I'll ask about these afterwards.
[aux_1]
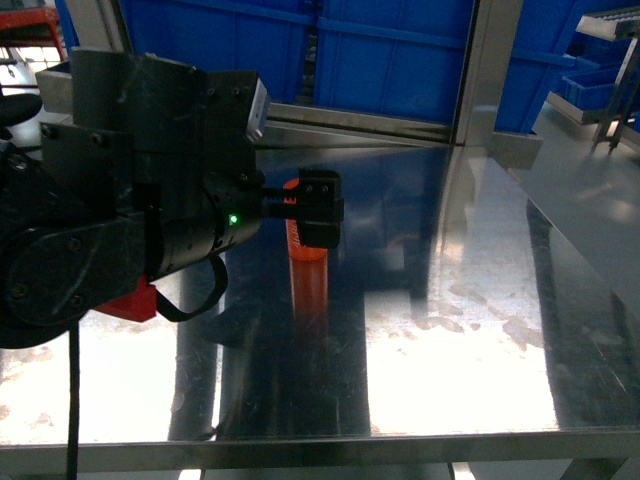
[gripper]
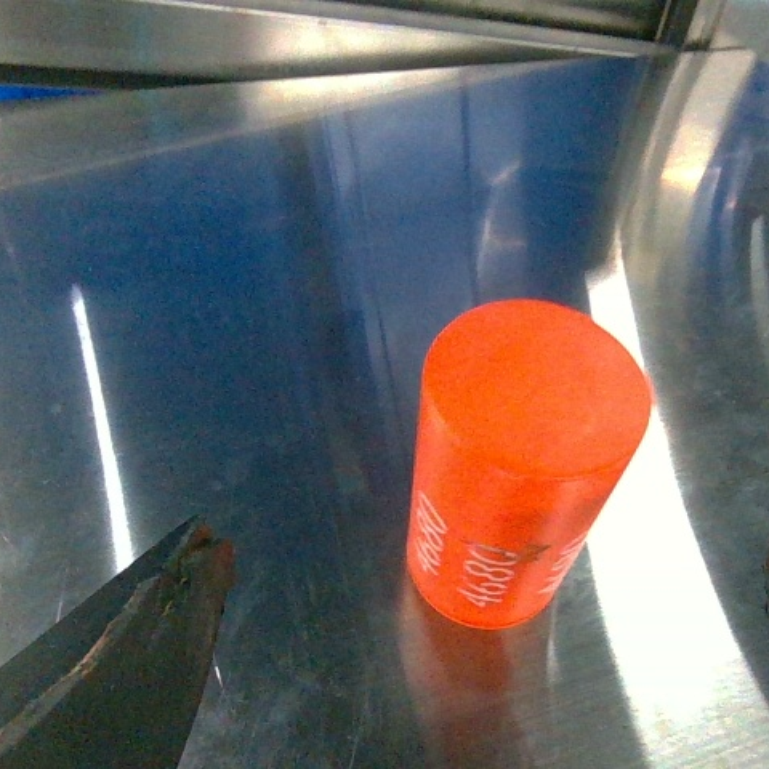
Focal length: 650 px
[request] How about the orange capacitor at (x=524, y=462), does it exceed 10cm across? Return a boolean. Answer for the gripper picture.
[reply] false
